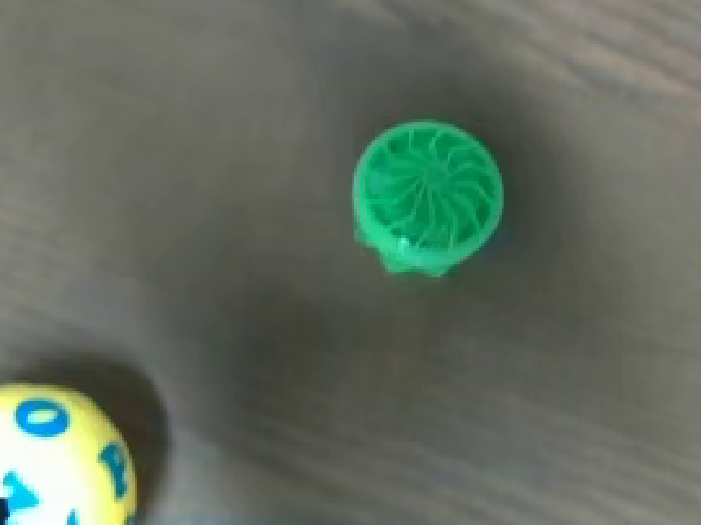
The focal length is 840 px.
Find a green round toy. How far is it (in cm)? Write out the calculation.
Pixel: (428, 192)
Opposite edges: (371, 143), (477, 249)
Size in the image = √((477 - 371)² + (249 - 143)²) = 150 px
Actual size ≈ 5.1 cm
Depth = focal length · actual size / size in the image = 840 · 5.1 / 150 = 28.6 cm
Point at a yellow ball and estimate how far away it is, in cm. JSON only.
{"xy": [24, 443], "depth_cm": 21.2}
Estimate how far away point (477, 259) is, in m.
0.308
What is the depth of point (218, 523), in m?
0.267
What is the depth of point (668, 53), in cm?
34.9
